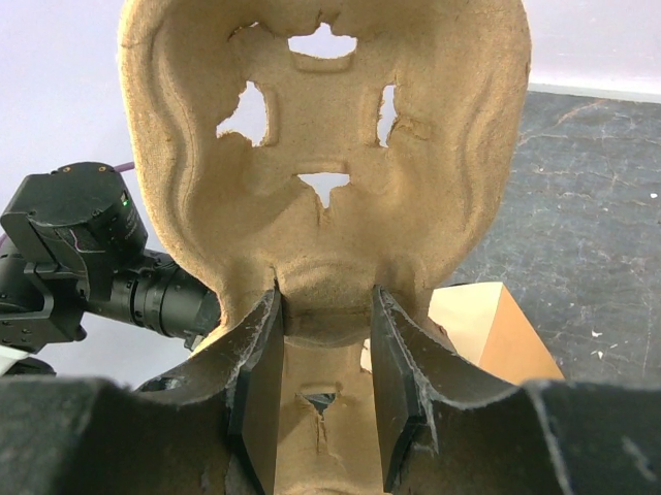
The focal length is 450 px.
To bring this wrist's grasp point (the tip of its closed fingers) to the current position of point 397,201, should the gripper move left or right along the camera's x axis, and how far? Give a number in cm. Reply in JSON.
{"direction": "right", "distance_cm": 2.4}

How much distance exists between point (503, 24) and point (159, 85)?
0.291 ft

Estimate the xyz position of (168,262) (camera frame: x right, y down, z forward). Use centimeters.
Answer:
(-11.3, 1.1, 31.4)

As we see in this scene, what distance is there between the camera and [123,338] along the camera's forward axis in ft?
2.679

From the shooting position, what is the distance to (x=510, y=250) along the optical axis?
64.4 cm

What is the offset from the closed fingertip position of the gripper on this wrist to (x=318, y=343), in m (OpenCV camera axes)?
(-0.004, 0.016, 0.006)

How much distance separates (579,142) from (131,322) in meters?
0.667

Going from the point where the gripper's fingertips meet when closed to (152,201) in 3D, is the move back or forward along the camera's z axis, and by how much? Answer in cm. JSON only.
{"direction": "back", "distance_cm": 2.4}

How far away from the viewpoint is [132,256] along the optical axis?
11.88 inches

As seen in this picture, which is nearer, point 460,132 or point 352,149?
point 460,132

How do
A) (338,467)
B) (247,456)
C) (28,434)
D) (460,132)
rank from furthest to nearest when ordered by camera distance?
(338,467) > (460,132) > (247,456) > (28,434)

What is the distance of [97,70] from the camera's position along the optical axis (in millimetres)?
643

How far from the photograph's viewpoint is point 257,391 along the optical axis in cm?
8.3

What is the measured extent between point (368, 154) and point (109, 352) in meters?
0.798

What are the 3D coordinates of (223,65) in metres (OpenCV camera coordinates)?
(-0.032, -0.055, 0.135)

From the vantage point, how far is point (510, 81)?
118 millimetres

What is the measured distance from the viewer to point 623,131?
0.643 m

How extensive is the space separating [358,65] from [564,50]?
2.326 feet

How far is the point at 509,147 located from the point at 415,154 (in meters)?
0.032

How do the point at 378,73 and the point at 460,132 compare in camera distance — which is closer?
the point at 460,132

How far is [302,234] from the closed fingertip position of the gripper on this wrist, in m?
0.023

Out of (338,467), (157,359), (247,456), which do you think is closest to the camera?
(247,456)

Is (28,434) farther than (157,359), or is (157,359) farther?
(157,359)

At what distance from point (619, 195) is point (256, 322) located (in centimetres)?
63.8

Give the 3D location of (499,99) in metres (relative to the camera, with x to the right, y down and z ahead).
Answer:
(0.046, -0.040, 0.120)

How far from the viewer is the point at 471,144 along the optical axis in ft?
0.415

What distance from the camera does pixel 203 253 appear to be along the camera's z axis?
0.136 meters
